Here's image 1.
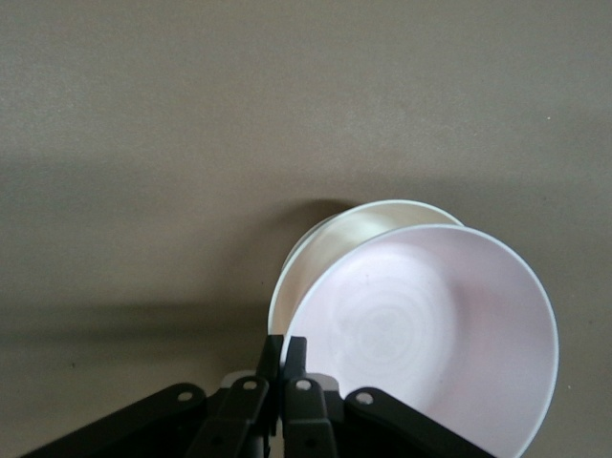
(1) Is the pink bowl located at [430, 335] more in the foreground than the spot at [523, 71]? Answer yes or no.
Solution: Yes
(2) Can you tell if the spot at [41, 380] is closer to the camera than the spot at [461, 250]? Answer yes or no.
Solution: No
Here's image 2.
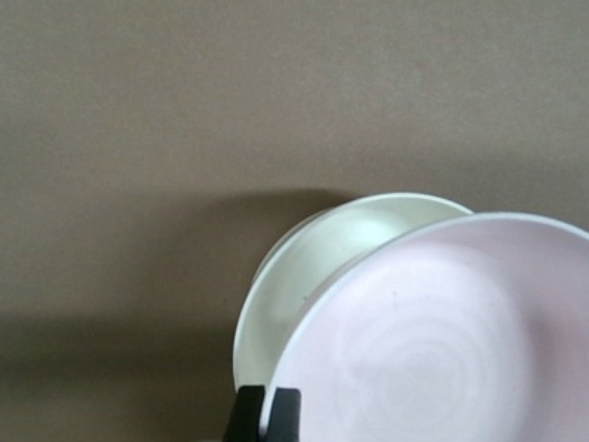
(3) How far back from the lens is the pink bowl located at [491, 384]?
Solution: From the viewpoint of this photo, the pink bowl located at [491, 384] is 18.5 cm away.
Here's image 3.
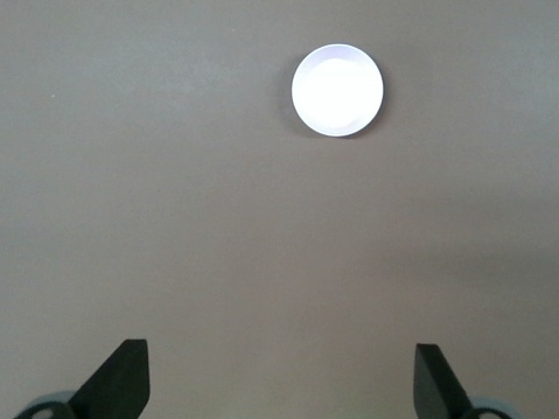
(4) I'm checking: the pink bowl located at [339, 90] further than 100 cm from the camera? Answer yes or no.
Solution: No
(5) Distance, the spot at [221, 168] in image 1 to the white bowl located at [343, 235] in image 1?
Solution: The 3D distance between the spot at [221, 168] in image 1 and the white bowl located at [343, 235] in image 1 comes to 7.3 cm.
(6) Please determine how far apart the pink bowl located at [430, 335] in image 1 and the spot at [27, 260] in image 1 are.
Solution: The Euclidean distance from the pink bowl located at [430, 335] in image 1 to the spot at [27, 260] in image 1 measures 20.5 cm.
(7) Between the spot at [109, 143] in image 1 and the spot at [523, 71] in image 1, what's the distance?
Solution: Measured point to point, the spot at [109, 143] in image 1 and the spot at [523, 71] in image 1 are 23.7 cm apart.
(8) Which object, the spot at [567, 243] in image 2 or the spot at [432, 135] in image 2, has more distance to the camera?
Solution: In terms of distance to the camera, between the spot at [567, 243] in image 2 and the spot at [432, 135] in image 2 the larger belongs to the spot at [432, 135] in image 2.
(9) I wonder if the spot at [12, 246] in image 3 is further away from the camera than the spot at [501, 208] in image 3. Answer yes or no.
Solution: Yes
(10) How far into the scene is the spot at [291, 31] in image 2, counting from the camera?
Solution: Looking through the camera, the spot at [291, 31] in image 2 is about 22.7 cm away.
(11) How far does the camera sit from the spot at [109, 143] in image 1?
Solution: The spot at [109, 143] in image 1 appears at a camera distance of 18.0 cm.
